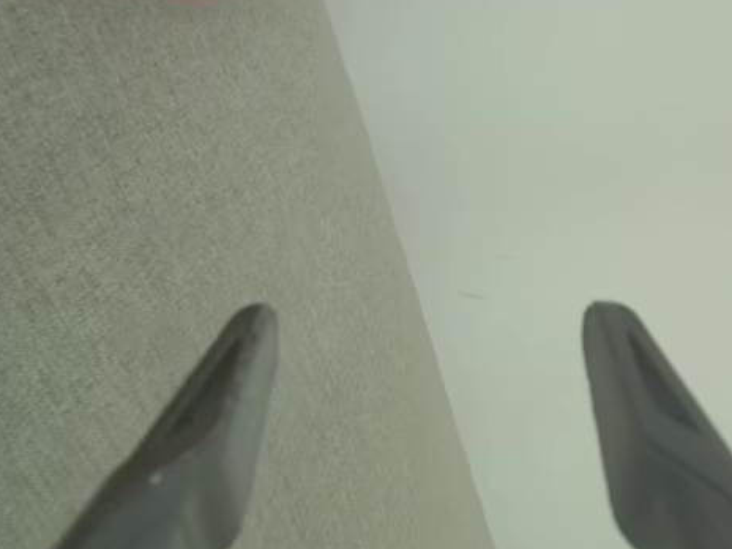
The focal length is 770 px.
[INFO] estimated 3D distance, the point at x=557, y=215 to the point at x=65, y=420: 51.5 centimeters
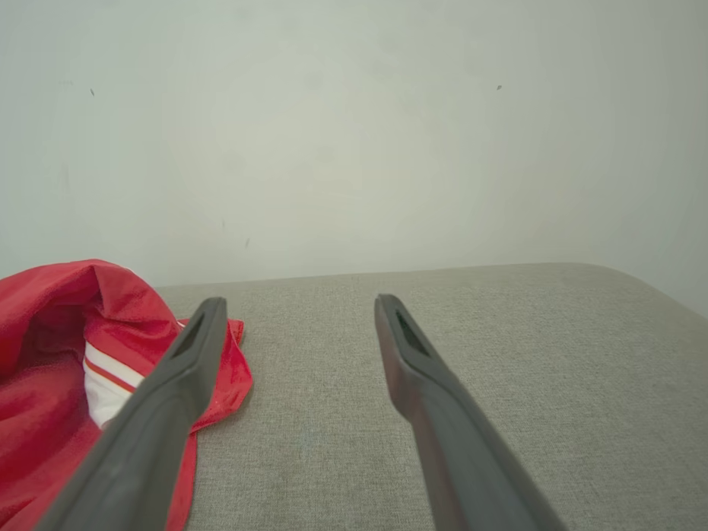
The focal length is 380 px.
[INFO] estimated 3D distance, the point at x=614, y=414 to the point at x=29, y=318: 37.4 centimeters
